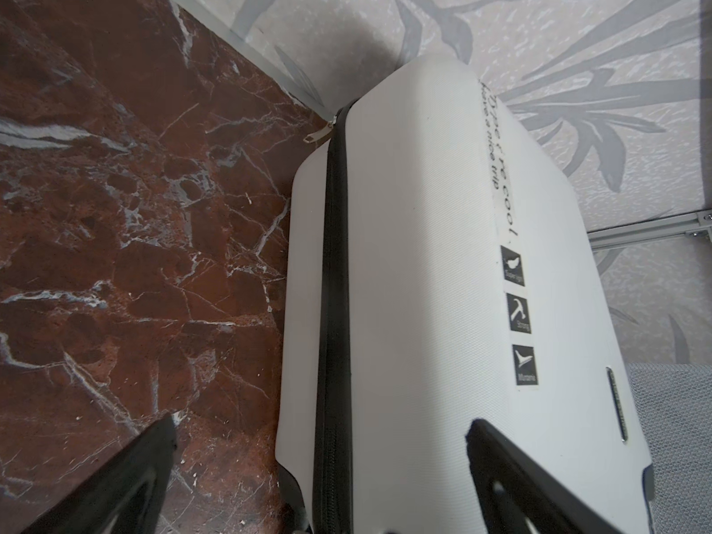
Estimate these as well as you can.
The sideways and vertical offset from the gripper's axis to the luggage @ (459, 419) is 3 inches to the right and 2 inches down.
